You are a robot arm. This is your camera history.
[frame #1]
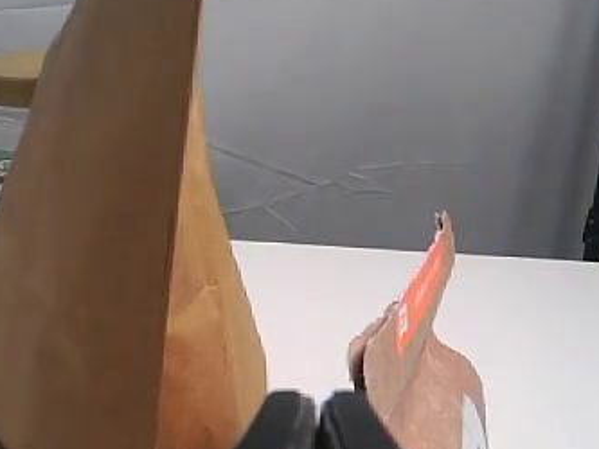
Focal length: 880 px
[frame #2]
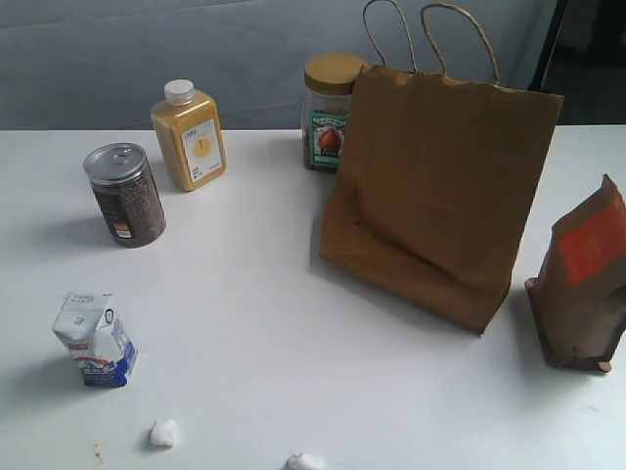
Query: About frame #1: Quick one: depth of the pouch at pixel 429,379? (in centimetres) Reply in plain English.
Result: Roughly 30.1 cm.
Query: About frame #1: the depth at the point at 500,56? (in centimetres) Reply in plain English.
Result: Close to 88.5 cm.
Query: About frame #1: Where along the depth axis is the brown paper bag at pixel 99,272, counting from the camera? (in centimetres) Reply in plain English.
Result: I'd say 31.0 cm.
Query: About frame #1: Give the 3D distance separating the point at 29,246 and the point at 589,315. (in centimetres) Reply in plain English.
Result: About 39.3 cm.
